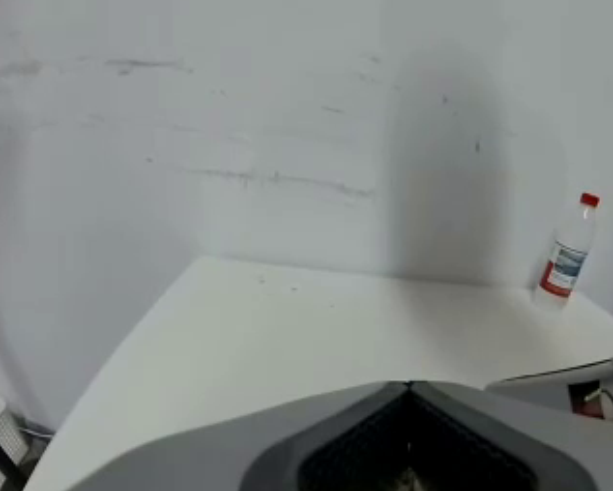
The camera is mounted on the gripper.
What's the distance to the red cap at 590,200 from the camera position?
Around 33.9cm.
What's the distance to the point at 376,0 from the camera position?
Around 37.0cm.
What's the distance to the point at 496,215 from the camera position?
Around 45.9cm.
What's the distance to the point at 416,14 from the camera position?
Around 36.8cm.
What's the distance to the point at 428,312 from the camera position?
Around 41.4cm.
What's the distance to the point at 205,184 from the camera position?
Around 49.4cm.
